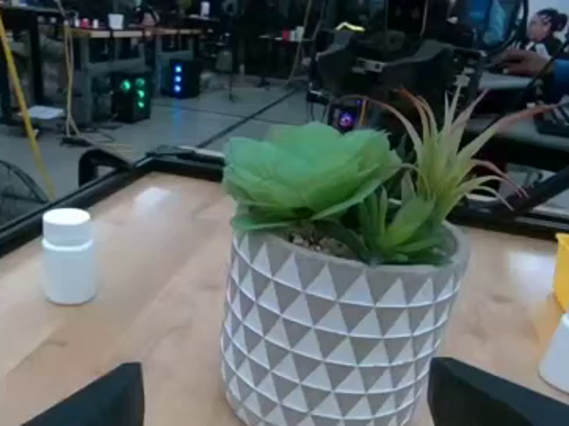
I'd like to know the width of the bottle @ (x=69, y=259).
roughly 37 millimetres
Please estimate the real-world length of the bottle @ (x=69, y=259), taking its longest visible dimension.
roughly 76 millimetres
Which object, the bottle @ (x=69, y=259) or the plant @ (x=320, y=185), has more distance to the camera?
the bottle
